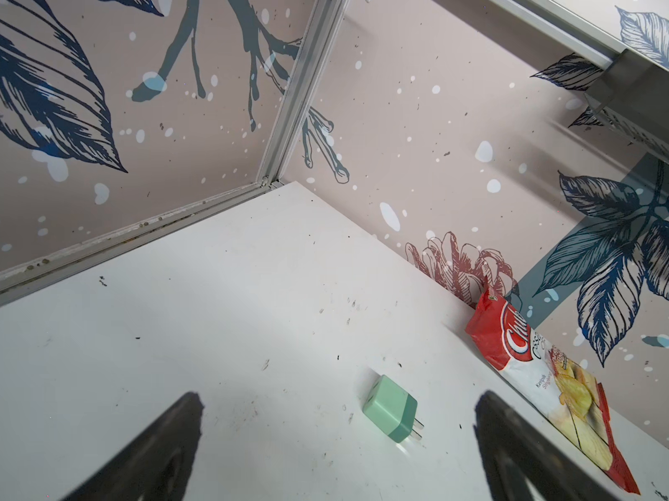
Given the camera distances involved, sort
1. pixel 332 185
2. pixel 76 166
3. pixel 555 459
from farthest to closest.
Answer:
1. pixel 332 185
2. pixel 76 166
3. pixel 555 459

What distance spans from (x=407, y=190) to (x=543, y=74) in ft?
0.876

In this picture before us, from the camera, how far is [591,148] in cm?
44.9

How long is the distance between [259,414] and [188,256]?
0.617 feet

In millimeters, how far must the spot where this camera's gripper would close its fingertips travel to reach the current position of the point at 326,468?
196

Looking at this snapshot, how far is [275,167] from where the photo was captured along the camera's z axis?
62.1 centimetres

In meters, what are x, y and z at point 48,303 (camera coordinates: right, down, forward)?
(-0.236, 0.041, 0.235)

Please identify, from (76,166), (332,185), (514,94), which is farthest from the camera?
(332,185)

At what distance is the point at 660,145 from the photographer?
0.303 metres

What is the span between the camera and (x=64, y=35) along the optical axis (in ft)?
0.730

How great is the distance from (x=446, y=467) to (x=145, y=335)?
0.321m

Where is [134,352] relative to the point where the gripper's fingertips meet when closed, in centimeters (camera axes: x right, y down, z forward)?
(-16.8, 3.1, 14.4)

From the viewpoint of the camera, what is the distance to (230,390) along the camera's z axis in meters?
0.254

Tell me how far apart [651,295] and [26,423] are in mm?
819

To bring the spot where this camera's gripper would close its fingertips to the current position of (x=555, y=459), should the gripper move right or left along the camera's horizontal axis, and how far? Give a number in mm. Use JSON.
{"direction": "right", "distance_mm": 51}

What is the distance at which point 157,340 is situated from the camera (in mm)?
255

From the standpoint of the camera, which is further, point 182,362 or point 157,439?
point 182,362

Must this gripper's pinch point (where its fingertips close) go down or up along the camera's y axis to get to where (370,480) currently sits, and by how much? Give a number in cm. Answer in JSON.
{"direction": "down", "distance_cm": 14.2}

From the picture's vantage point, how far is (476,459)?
322 millimetres

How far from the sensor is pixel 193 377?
246 millimetres

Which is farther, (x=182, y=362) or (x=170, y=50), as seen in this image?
(x=170, y=50)

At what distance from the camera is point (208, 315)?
0.965 feet

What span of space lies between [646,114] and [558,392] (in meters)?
0.355

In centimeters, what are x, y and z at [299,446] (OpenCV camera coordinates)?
(-3.0, 15.9, 24.8)

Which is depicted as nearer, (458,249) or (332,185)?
(458,249)

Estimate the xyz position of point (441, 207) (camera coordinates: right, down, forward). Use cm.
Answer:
(21.3, -8.1, 55.8)

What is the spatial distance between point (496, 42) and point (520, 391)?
511 millimetres
